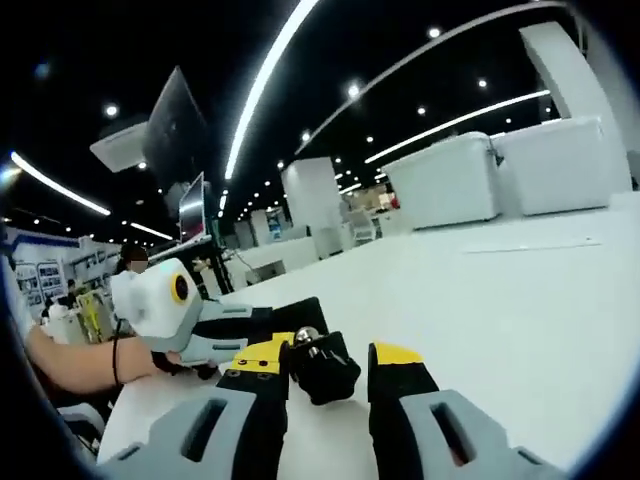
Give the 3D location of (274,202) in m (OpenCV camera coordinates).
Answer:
(-1.350, -0.949, 4.986)

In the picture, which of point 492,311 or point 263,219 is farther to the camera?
point 263,219

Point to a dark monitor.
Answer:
(175, 140)

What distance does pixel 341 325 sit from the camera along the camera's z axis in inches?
9.68

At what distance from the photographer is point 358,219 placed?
318.3cm

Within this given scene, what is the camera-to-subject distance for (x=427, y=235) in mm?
631

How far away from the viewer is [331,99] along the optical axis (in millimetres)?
2869

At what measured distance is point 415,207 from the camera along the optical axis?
0.720m

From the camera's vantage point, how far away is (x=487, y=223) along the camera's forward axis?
51.0 cm

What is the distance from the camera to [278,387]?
60 mm

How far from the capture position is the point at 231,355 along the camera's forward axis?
0.137 meters

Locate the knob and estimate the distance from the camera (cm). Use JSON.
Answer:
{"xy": [322, 370], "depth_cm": 9.5}

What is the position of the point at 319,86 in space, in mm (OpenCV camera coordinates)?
(-153, -2299, 2517)

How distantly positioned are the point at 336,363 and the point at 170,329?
5.00 inches

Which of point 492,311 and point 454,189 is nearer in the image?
point 492,311

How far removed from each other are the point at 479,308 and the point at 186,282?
0.282 meters

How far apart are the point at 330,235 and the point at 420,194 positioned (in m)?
2.825

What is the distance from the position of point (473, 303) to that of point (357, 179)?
5073 mm

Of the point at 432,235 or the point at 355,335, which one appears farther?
the point at 432,235
